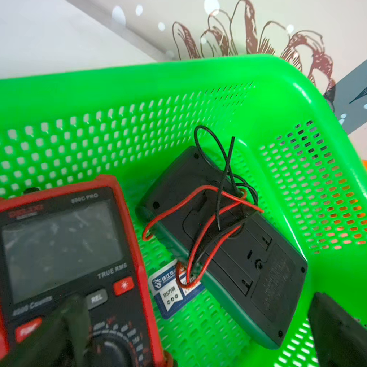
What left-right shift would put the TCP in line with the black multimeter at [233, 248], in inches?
right 1.1 in
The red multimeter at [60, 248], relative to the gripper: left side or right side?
left
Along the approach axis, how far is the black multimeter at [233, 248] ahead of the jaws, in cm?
~9.5 cm
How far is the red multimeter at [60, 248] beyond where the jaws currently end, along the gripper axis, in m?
~0.041 m
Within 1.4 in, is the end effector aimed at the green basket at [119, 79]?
no
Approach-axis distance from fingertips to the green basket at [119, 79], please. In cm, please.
~8.7 cm
